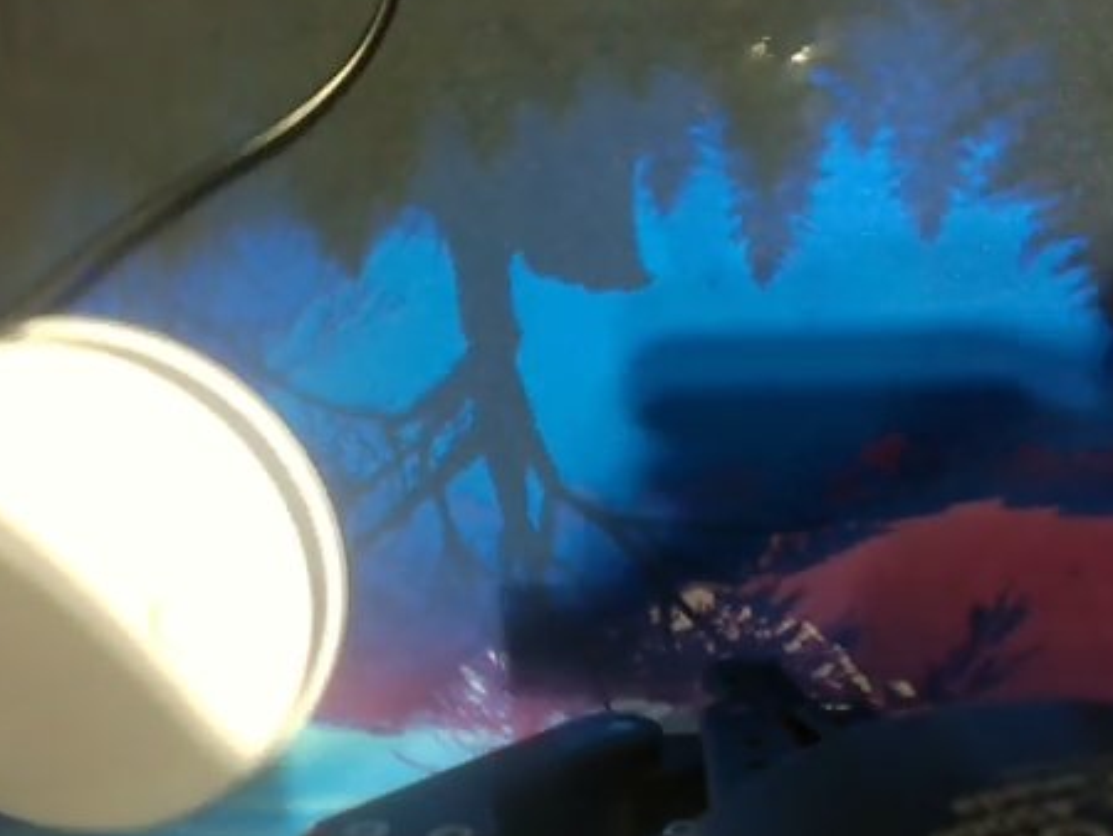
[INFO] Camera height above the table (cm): 28.3
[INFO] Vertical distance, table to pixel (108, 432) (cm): 2.5
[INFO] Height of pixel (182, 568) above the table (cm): 2.6
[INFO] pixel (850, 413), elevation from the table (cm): 0.0
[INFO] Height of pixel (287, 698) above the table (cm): 1.9
